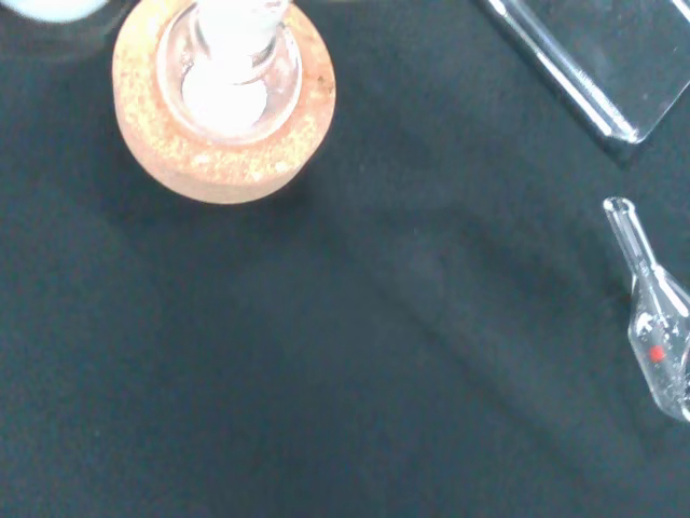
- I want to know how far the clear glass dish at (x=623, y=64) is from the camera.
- approximately 13.0 inches
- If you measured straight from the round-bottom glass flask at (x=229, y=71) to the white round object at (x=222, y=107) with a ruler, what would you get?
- approximately 0.6 inches
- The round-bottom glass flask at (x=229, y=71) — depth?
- approximately 8.8 inches
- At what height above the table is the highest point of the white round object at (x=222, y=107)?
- approximately 1.3 inches
